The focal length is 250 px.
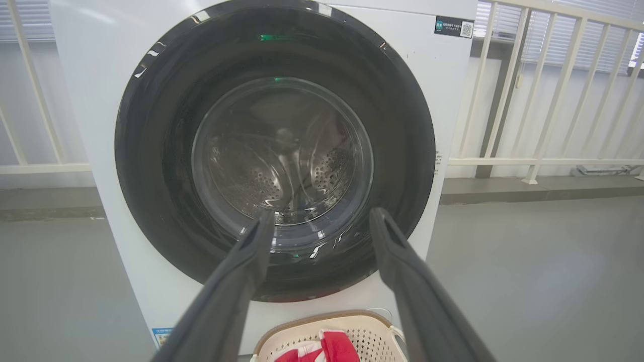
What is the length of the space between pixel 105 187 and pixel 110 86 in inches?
6.21

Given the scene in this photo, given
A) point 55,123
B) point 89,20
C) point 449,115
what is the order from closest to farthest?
1. point 89,20
2. point 449,115
3. point 55,123

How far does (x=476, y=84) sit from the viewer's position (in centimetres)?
133.8

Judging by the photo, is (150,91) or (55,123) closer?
(150,91)

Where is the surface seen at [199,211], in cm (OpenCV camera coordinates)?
(-20.6, 6.4, 40.9)

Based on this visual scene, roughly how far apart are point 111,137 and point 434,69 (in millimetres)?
505

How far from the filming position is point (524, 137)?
4.772 feet

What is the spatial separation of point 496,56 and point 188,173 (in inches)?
63.50

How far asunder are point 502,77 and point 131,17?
5.472 feet

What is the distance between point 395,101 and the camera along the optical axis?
14.18 inches

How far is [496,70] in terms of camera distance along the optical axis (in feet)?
4.383

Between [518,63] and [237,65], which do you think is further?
[518,63]

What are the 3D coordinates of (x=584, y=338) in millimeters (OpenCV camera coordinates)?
(679, 428, 581)

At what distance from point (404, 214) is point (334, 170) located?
14.7 cm

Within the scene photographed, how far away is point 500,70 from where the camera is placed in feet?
4.372

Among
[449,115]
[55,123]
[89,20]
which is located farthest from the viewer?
[55,123]

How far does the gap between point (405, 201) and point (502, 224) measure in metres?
1.016

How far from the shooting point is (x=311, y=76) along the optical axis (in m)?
0.356

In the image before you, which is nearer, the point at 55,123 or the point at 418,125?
the point at 418,125

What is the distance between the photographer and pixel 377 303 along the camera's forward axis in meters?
0.544

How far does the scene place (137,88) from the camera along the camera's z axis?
30.3 cm

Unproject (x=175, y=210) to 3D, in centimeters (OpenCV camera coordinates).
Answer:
(-23.1, 5.9, 38.2)

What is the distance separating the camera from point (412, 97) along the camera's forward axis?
1.162 feet
